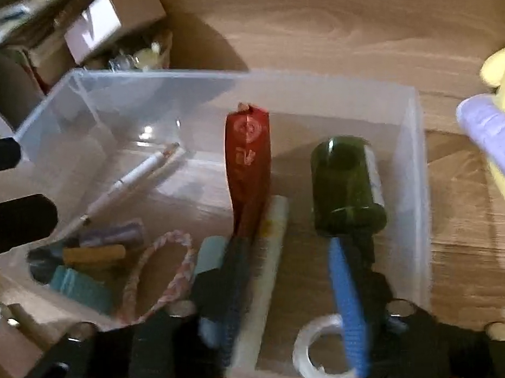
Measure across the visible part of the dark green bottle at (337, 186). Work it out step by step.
Physical size ≈ 3.9 cm
Edges: (312, 188), (380, 183)
Size in the image = √((380 − 312)² + (188 − 183)²) = 68 px
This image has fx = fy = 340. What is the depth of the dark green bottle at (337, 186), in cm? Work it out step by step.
Depth = focal length × physical size ÷ size in the image = 340 × 3.9 ÷ 68 = 19.5 cm
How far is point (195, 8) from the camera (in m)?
0.286
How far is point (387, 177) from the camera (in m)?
0.197
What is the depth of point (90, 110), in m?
0.251
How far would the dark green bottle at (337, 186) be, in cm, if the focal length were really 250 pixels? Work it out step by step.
Depth = focal length × physical size ÷ size in the image = 250 × 3.9 ÷ 68 = 14.3 cm
